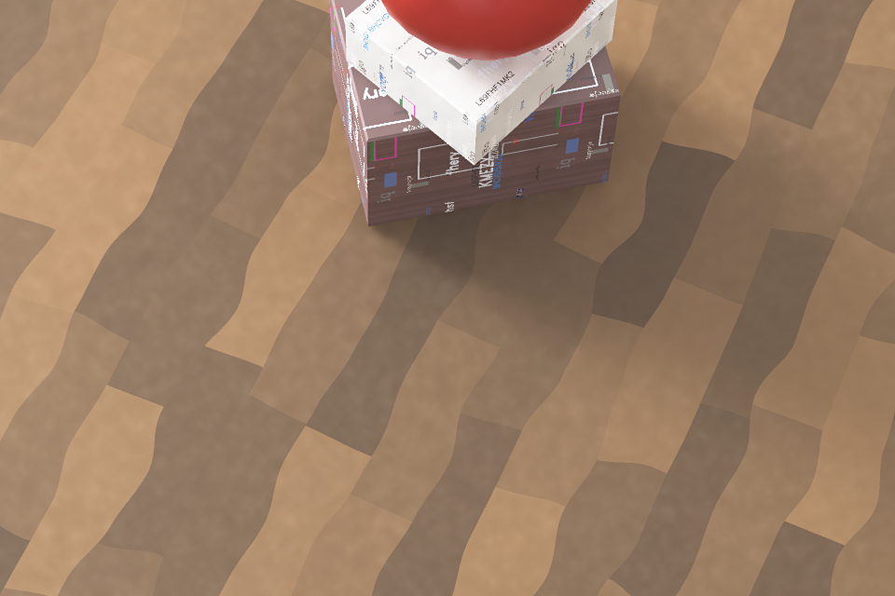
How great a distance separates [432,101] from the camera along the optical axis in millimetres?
813

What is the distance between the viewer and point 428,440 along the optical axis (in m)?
0.842

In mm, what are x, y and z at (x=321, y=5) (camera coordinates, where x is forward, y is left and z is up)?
(922, 46, 108)

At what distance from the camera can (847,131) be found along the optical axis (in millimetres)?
901

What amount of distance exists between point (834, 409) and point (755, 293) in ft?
0.165

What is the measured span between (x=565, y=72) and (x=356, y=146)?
0.081 metres

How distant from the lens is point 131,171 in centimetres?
88.8

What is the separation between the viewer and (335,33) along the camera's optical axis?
33.96 inches

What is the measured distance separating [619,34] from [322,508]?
0.215 m

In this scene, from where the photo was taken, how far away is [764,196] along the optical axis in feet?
2.914

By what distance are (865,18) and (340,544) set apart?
0.924 feet

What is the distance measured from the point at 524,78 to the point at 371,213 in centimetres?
9.1

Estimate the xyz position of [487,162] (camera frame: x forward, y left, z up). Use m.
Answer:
(0.858, -0.014, 0.046)

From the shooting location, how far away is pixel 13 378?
2.787 feet

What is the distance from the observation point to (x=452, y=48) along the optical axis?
2.564 ft

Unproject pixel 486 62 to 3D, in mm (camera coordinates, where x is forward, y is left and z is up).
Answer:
(810, -12, 76)

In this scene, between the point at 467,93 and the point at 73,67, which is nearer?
the point at 467,93

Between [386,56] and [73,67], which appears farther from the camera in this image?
[73,67]

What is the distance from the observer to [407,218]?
88.0 cm

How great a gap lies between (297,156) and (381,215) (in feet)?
0.136
